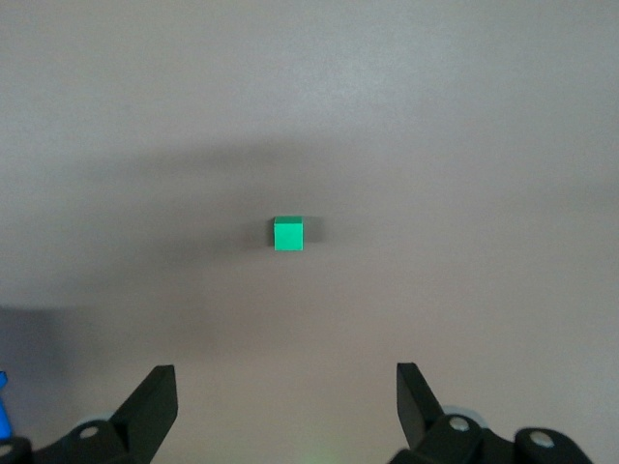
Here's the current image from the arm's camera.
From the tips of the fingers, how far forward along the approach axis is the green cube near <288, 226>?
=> 30.2 centimeters.
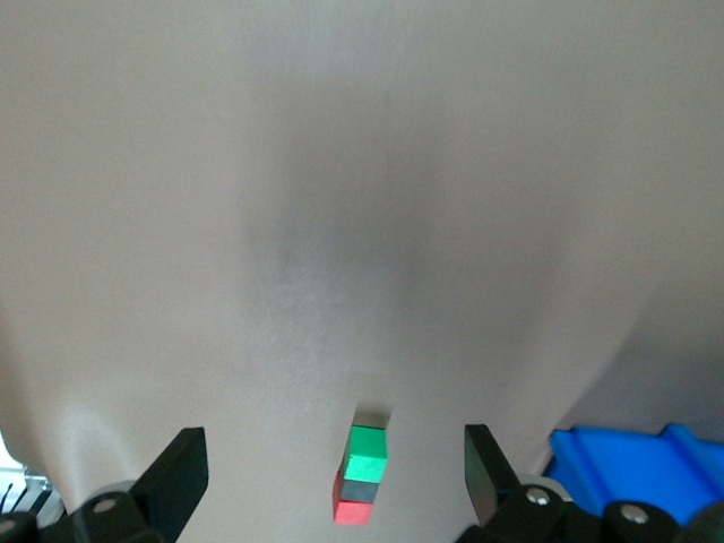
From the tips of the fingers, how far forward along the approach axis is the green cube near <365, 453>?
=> 24.1 centimeters.
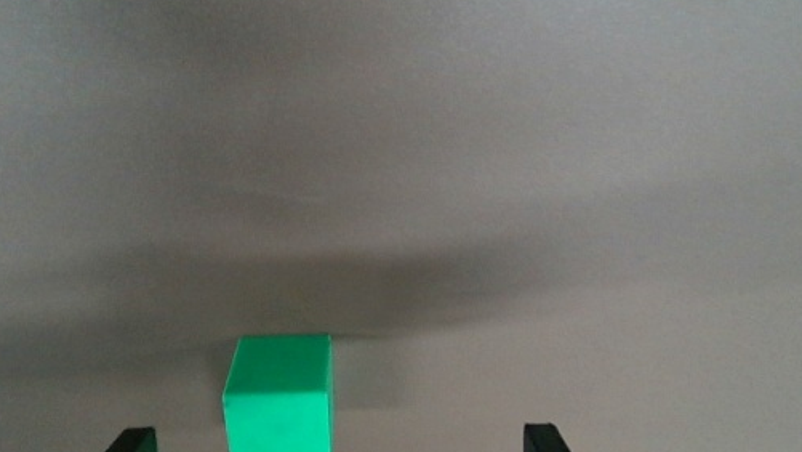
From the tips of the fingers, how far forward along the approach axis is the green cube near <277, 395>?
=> 4.1 centimeters.
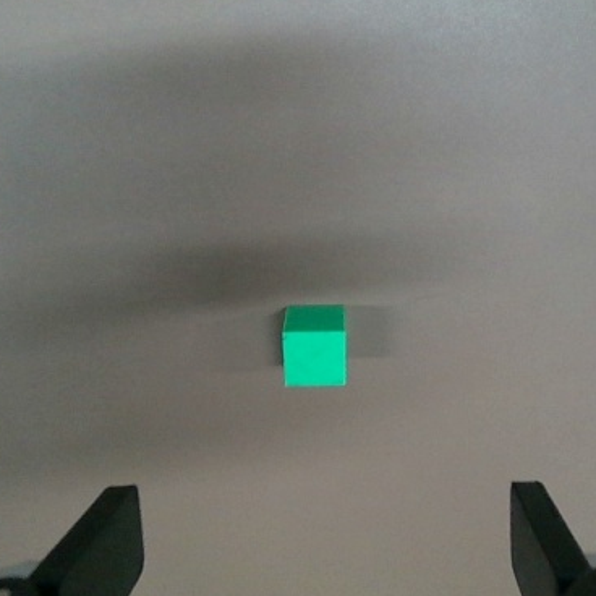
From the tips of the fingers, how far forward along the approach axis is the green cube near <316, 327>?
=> 18.9 centimeters.
